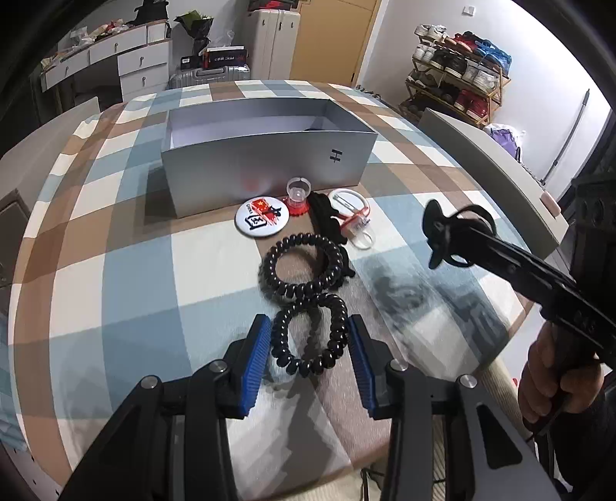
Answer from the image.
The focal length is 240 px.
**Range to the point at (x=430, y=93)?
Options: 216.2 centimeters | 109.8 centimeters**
109.8 centimeters

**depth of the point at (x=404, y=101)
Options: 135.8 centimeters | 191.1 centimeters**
135.8 centimeters

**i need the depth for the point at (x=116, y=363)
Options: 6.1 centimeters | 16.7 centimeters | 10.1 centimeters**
10.1 centimeters

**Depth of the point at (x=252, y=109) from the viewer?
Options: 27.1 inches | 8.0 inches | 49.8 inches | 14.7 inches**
8.0 inches

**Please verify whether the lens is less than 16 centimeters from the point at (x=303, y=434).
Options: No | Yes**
Yes

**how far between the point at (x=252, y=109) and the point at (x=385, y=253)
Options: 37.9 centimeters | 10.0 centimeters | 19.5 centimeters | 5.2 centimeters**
19.5 centimeters

